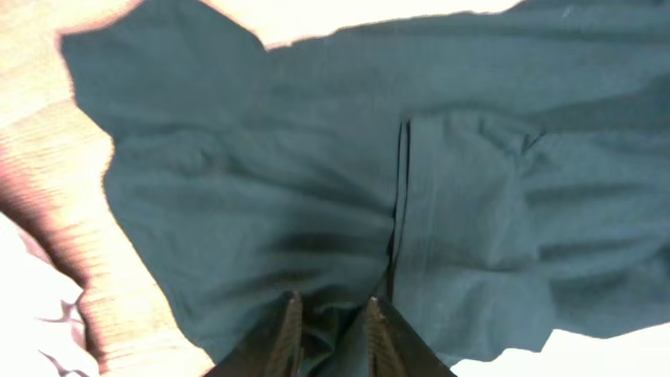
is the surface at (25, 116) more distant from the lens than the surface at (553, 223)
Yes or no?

Yes

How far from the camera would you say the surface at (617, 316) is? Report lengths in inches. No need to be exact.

9 inches

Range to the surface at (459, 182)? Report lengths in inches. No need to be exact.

10 inches

